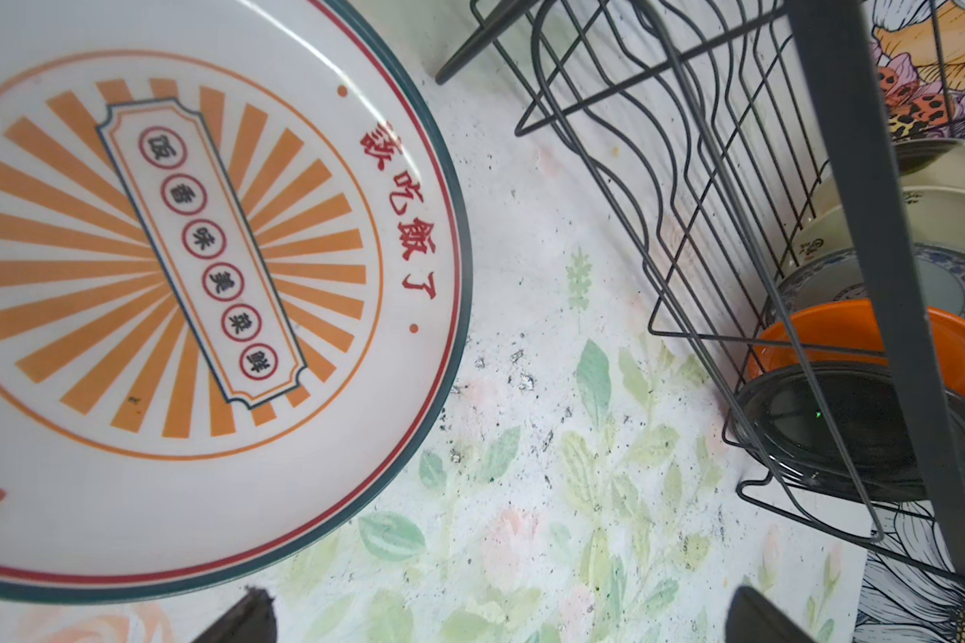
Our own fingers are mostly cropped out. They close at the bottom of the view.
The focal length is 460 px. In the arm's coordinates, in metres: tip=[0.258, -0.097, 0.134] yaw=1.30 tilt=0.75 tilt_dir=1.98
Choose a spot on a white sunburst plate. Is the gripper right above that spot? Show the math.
White sunburst plate: pixel (168, 267)
Going straight down, the gripper lands at: (360, 510)
Error right in the picture ~ -0.053 m
Error up in the picture ~ 0.075 m
Picture right, in the arm's axes = (cos(yaw), sin(yaw)) = (cos(1.30), sin(1.30)) = (0.267, 0.964)
Picture up, in the arm's axes = (-sin(yaw), cos(yaw)) = (-0.964, 0.267)
Move = error right * picture right + error up * picture up = -0.053 * (0.267, 0.964) + 0.075 * (-0.964, 0.267) = (-0.086, -0.031) m
New position = tip + move = (0.258, -0.097) + (-0.086, -0.031) = (0.172, -0.128) m
Length of the move = sqrt((-0.086)**2 + (-0.031)**2) = 0.091 m
Lined up (within 0.02 m)? 0.091 >= 0.02, so no
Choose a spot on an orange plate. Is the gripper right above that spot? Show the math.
Orange plate: pixel (831, 324)
Going straight down, the gripper lands at: (360, 510)
Error right in the picture ~ 0.313 m
Error up in the picture ~ 0.065 m
Picture right, in the arm's axes = (cos(yaw), sin(yaw)) = (cos(1.30), sin(1.30)) = (0.267, 0.964)
Picture up, in the arm's axes = (-sin(yaw), cos(yaw)) = (-0.964, 0.267)
Move = error right * picture right + error up * picture up = 0.313 * (0.267, 0.964) + 0.065 * (-0.964, 0.267) = (0.021, 0.319) m
New position = tip + move = (0.258, -0.097) + (0.021, 0.319) = (0.279, 0.222) m
Length of the move = sqrt(0.021**2 + 0.319**2) = 0.320 m
Lined up (within 0.02 m)? 0.320 >= 0.02, so no
